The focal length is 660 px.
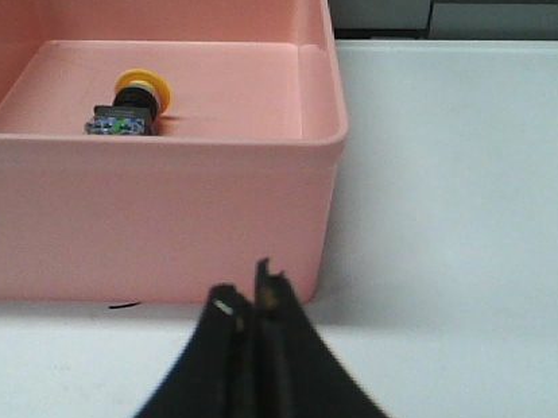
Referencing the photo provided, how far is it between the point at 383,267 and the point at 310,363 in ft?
0.905

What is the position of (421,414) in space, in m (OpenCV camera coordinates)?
(0.059, 0.085, 0.291)

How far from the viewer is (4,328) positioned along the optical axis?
0.317 metres

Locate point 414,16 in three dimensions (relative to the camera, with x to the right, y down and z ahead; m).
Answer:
(0.119, -0.168, 0.580)

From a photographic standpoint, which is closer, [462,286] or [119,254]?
[119,254]

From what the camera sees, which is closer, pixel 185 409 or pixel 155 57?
pixel 185 409

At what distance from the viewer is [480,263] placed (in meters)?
0.364

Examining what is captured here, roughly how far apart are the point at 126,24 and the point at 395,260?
1.068 ft

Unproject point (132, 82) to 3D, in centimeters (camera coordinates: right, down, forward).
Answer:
(-9.7, -8.4, 43.3)

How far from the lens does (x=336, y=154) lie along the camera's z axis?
0.267 m

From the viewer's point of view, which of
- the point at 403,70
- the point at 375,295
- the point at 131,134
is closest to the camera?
the point at 375,295

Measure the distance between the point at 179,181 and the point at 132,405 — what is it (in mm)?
97

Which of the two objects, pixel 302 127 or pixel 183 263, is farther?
pixel 302 127

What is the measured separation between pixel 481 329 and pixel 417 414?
6.1cm

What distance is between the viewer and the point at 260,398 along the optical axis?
96 millimetres

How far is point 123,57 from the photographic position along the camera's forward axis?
53.7 cm

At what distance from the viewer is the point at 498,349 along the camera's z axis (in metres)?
0.320

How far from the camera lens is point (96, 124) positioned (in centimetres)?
39.7

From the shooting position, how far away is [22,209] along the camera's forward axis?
0.284m

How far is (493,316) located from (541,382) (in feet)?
0.126

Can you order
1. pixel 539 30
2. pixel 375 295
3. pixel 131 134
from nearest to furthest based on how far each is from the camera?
pixel 375 295, pixel 131 134, pixel 539 30

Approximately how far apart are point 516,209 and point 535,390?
0.128 meters

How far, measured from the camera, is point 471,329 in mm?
328
